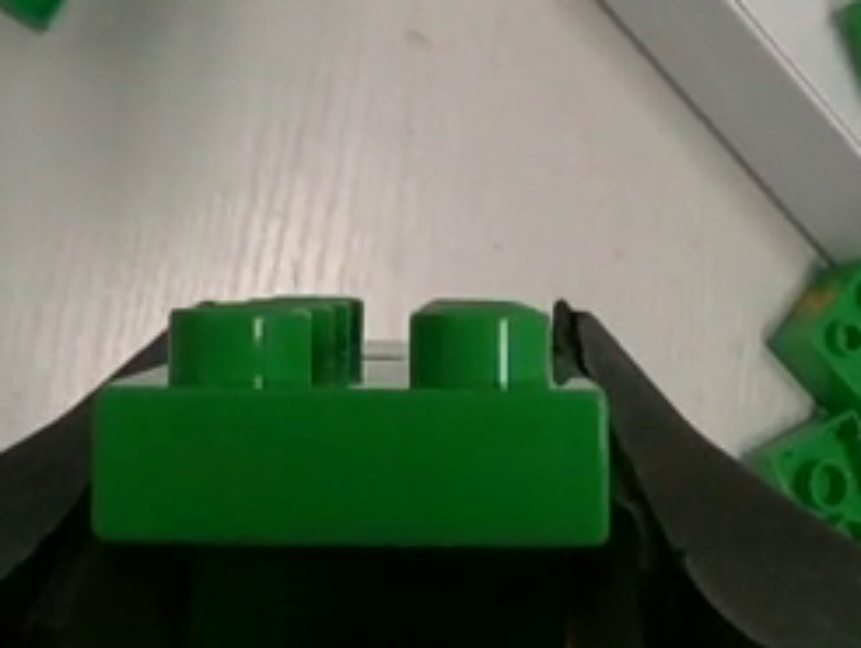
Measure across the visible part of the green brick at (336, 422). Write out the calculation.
Physical size ≈ 3.2 cm
Endpoints: (92, 419), (607, 426)
Apparent size = sqrt((607 - 92)^2 + (426 - 419)^2) = 515 px
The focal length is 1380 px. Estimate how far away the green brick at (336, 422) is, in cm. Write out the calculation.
Depth = focal length * physical size / apparent size = 1380 * 3.2 / 515 = 8.6 cm
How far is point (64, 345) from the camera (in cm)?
30.9
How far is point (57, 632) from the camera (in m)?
0.077
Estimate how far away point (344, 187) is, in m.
0.342
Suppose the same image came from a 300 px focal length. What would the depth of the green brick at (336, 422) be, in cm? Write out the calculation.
Depth = focal length * physical size / apparent size = 300 * 3.2 / 515 = 1.9 cm
